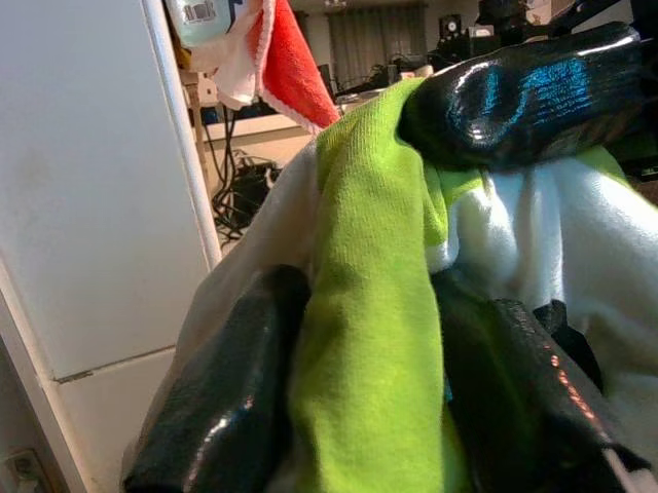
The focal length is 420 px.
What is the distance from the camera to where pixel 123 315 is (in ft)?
0.996

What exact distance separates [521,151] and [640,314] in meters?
0.043

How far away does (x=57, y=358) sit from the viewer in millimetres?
288

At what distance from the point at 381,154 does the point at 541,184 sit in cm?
4.3

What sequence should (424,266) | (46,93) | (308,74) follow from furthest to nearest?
(308,74)
(46,93)
(424,266)

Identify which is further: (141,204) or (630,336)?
(141,204)

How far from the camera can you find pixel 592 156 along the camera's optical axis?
102 millimetres

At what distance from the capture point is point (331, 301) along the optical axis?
6.6 centimetres

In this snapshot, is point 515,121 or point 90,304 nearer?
point 515,121

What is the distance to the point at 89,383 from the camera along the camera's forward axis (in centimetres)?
30.3

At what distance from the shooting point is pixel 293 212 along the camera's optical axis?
10.2cm

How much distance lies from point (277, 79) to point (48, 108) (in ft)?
0.761

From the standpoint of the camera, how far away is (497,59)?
0.090m

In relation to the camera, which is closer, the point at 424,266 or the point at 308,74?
the point at 424,266

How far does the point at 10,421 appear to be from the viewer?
0.935ft

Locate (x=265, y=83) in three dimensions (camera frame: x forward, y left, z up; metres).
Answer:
(0.442, 0.071, 0.182)

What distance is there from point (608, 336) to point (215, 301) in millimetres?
101

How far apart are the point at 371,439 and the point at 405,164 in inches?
1.93

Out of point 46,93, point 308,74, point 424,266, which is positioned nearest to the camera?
point 424,266

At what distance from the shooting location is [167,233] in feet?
0.990

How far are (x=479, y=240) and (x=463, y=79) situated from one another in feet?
0.112

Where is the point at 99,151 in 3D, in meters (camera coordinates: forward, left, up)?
(0.277, 0.157, 0.069)

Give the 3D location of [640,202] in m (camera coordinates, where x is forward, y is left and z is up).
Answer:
(0.094, -0.070, 0.012)
